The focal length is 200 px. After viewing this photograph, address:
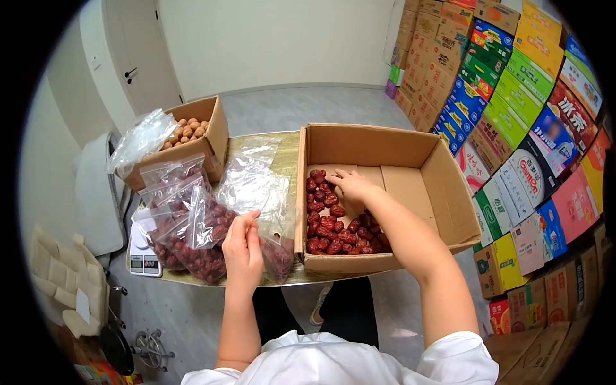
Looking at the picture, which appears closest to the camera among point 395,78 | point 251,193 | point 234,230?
point 234,230

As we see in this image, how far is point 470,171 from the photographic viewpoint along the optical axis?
123.1cm

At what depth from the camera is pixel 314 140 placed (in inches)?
20.57

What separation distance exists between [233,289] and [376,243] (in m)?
0.351

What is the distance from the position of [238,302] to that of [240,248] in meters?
0.097

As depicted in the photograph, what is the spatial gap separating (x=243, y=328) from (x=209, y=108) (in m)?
0.630

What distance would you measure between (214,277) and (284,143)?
495 mm

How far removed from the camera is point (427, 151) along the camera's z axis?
54.3cm

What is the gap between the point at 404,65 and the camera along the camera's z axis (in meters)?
1.923

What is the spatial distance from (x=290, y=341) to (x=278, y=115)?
1.974m

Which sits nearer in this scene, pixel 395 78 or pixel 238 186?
pixel 238 186

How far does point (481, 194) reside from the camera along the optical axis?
3.645 ft

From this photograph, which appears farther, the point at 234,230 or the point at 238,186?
the point at 238,186

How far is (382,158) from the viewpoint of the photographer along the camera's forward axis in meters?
0.579

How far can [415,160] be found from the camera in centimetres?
57.8

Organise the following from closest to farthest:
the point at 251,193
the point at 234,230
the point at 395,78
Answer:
1. the point at 234,230
2. the point at 251,193
3. the point at 395,78

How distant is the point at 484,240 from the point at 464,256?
20.2 centimetres

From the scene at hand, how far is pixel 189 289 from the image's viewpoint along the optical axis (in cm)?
97.8

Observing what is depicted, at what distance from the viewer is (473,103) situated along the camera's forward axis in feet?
3.559

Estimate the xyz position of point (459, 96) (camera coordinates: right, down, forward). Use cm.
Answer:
(119.2, -82.5, 119.2)

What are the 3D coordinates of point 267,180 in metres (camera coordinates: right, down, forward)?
(-0.152, -0.043, 0.580)

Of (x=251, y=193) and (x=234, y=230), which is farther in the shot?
(x=251, y=193)

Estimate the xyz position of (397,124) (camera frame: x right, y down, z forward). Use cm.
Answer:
(85.8, -76.2, 192.6)
